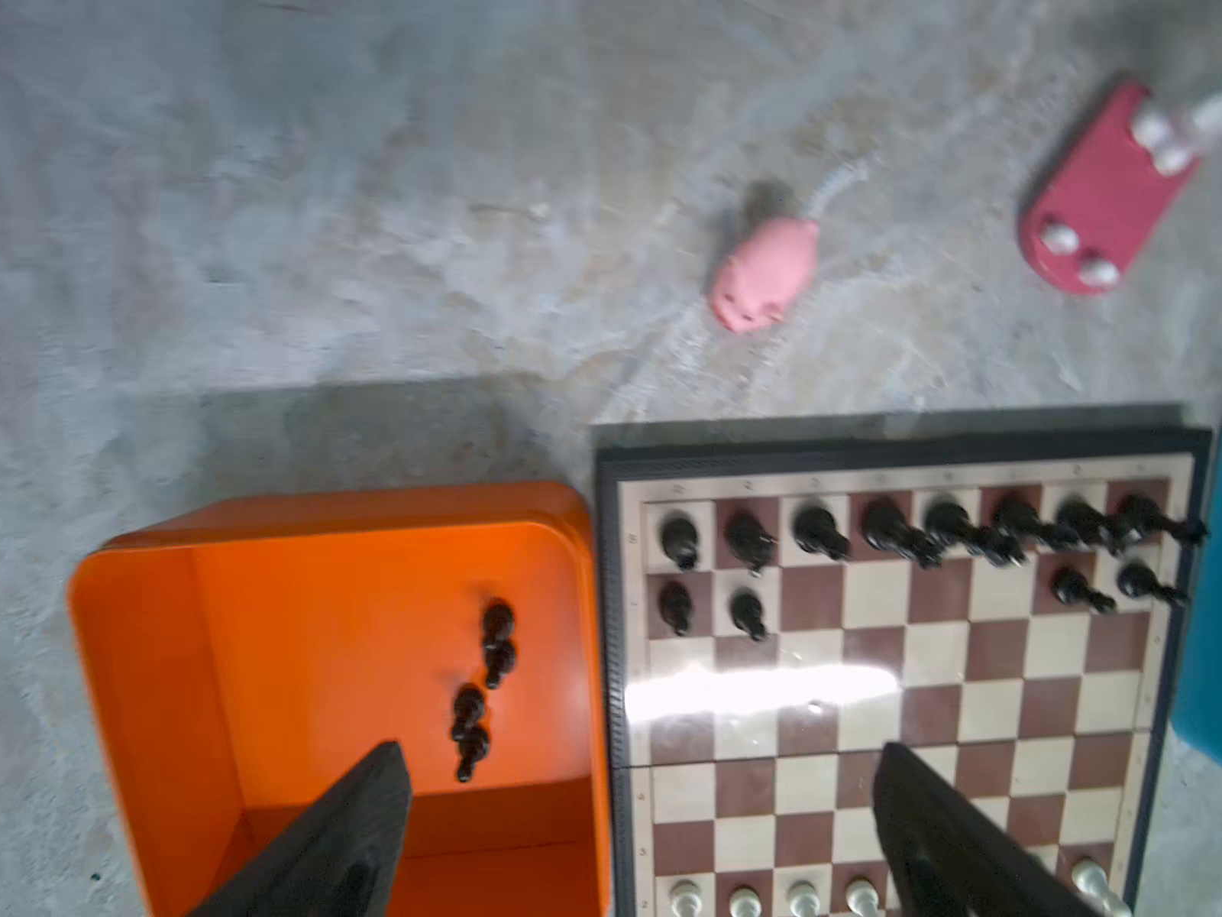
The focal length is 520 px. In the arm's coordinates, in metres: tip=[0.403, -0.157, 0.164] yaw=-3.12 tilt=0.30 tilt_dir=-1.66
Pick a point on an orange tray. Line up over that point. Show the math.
Orange tray: pixel (279, 622)
Where the gripper would land: (624, 538)
Gap right in the image ≈ -0.161 m
Gap up in the image ≈ -0.038 m
Image right, in the arm's axes = (cos(yaw), sin(yaw)) = (cos(-3.12), sin(-3.12)) = (-1.000, -0.022)
Image up, in the arm's axes = (-sin(yaw), cos(yaw)) = (0.022, -1.000)
Move = gap right × image right + gap up × image up = -0.161 × (-1.000, -0.022) + (-0.038) × (0.022, -1.000) = (0.160, 0.042) m
Goal = tip + move = (0.403, -0.157) + (0.160, 0.042) = (0.563, -0.115) m
Length of the move = √(0.160² + 0.042²) = 0.165 m
Lined up before the move (within 0.02 m)? 0.165 ≥ 0.02, so no
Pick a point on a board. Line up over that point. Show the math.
Board: pixel (947, 660)
Where the gripper would land: (624, 538)
Gap right in the image ≈ 0.157 m
Gap up in the image ≈ -0.060 m
Image right, in the arm's axes = (cos(yaw), sin(yaw)) = (cos(-3.12), sin(-3.12)) = (-1.000, -0.022)
Image up, in the arm's axes = (-sin(yaw), cos(yaw)) = (0.022, -1.000)
Move = gap right × image right + gap up × image up = 0.157 × (-1.000, -0.022) + (-0.060) × (0.022, -1.000) = (-0.158, 0.057) m
Goal = tip + move = (0.403, -0.157) + (-0.158, 0.057) = (0.245, -0.100) m
Length of the move = √((-0.158)² + 0.057²) = 0.168 m
Lined up before the move (within 0.02 m)? 0.168 ≥ 0.02, so no
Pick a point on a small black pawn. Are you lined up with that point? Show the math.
Small black pawn: pixel (1074, 590)
Where the gripper would land: (624, 538)
Gap right in the image ≈ 0.208 m
Gap up in the image ≈ -0.024 m
Image right, in the arm's axes = (cos(yaw), sin(yaw)) = (cos(-3.12), sin(-3.12)) = (-1.000, -0.022)
Image up, in the arm's axes = (-sin(yaw), cos(yaw)) = (0.022, -1.000)
Move = gap right × image right + gap up × image up = 0.208 × (-1.000, -0.022) + (-0.024) × (0.022, -1.000) = (-0.209, 0.019) m
Goal = tip + move = (0.403, -0.157) + (-0.209, 0.019) = (0.194, -0.138) m
Length of the move = √((-0.209)² + 0.019²) = 0.210 m
Lined up (within 0.02 m)? 0.210 ≥ 0.02, so no
